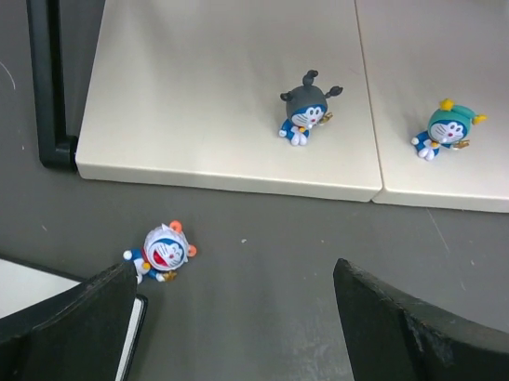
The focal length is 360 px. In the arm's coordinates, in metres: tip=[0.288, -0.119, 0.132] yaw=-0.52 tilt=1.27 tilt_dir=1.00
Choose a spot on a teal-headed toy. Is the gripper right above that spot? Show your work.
Teal-headed toy: at (452, 120)
Where the gripper would land: (206, 313)
Error right in the picture ≈ 0.170 m
Error up in the picture ≈ 0.133 m
Picture right, in the arm's axes = (cos(yaw), sin(yaw)) = (cos(-0.52), sin(-0.52)) = (0.868, -0.497)
Picture up, in the arm's axes = (-sin(yaw), cos(yaw)) = (0.497, 0.868)
Move = error right · picture right + error up · picture up = 0.170 · (0.868, -0.497) + 0.133 · (0.497, 0.868) = (0.214, 0.031) m
New position = tip + move = (0.288, -0.119) + (0.214, 0.031) = (0.502, -0.088) m
Distance to move = √(0.214² + 0.031²) = 0.216 m
Lined up (within 0.02 m)? 0.216 ≥ 0.02, so no
